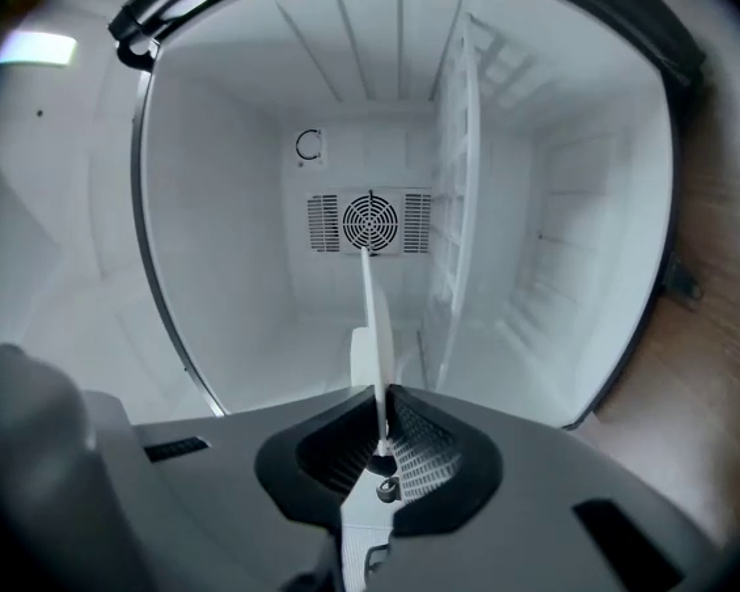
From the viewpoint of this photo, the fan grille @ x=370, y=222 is 27.6 cm away.
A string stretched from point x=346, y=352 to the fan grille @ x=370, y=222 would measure 19.6 cm.
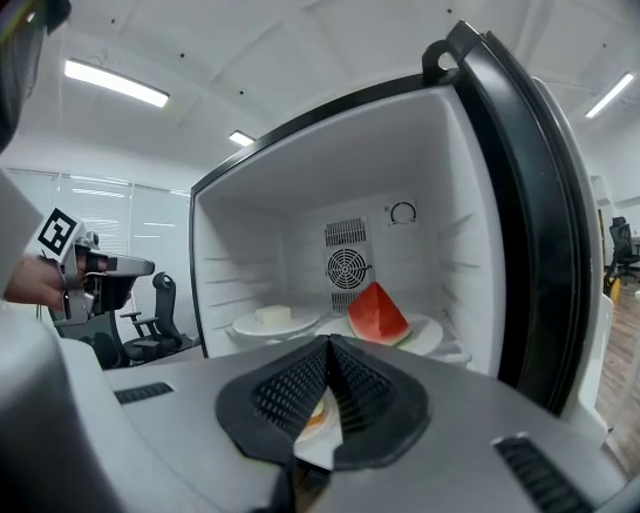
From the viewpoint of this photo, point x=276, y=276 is 42.3 cm away.
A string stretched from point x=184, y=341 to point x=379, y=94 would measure 273.1 cm.
